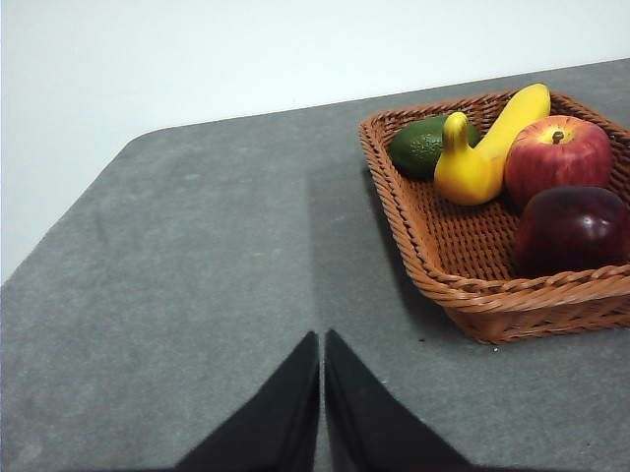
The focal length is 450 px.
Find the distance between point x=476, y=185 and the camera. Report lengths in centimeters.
~33.4 cm
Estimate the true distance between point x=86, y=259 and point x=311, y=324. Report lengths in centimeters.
~24.2 cm
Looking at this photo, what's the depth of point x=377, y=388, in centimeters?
~8.9 cm
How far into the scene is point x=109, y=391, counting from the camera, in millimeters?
~277 mm
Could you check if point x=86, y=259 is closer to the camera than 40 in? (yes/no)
yes
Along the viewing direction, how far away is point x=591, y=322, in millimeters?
~256 mm
